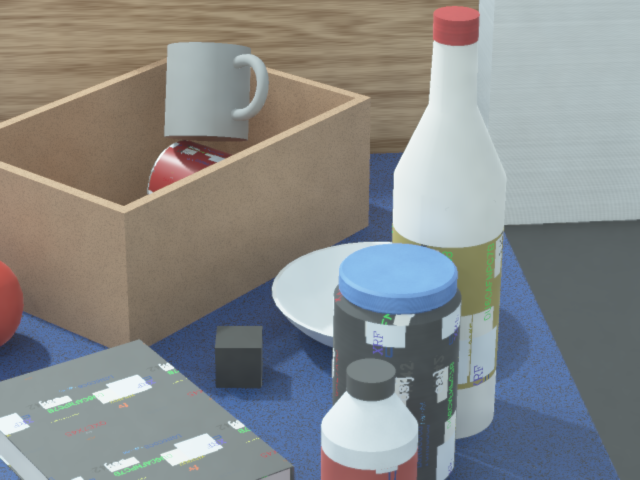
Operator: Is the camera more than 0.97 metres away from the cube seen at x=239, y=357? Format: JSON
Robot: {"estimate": true}
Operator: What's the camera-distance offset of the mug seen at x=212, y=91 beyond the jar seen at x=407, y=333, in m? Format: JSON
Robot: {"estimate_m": 0.36}
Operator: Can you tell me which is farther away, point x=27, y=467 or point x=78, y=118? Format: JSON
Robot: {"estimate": "point x=78, y=118"}
